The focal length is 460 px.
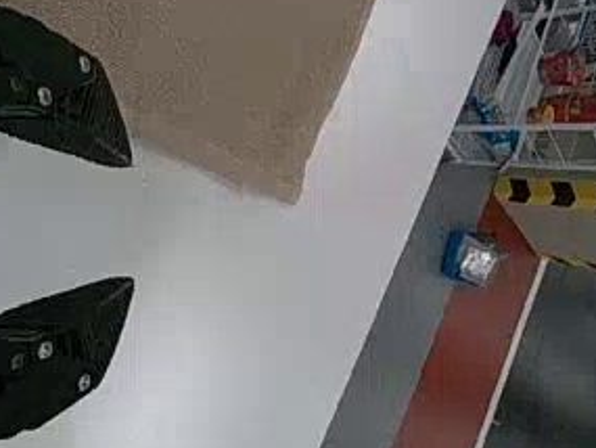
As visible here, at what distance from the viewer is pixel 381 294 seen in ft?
1.406

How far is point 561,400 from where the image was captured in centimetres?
343.1

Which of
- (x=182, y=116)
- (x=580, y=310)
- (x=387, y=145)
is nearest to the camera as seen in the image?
(x=182, y=116)

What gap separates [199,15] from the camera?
0.271 metres

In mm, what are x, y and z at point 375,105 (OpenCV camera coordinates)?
(66, -101, 389)

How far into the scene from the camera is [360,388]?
5.779 feet

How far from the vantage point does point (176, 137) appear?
27.3 cm

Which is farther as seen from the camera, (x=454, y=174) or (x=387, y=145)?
(x=454, y=174)

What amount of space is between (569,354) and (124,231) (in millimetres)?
3957

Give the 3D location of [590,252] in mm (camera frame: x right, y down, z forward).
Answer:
(1528, 148, 2379)

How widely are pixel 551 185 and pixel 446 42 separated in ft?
6.306

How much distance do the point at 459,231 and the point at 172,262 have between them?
197.5 centimetres

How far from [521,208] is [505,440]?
152.5cm

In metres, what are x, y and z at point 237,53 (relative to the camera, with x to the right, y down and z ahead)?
(-0.039, -0.110, 0.291)

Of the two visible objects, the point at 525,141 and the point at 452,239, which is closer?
the point at 525,141

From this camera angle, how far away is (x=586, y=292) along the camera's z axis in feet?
11.457

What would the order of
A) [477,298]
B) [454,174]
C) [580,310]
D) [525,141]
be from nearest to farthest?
1. [525,141]
2. [454,174]
3. [477,298]
4. [580,310]

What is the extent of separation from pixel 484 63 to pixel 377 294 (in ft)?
5.604

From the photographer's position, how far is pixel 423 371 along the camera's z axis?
2.059 meters

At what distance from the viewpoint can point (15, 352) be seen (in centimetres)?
12.1

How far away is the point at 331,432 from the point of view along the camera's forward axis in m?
1.674

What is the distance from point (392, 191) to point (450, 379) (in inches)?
82.50

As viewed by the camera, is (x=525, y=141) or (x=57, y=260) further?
(x=525, y=141)
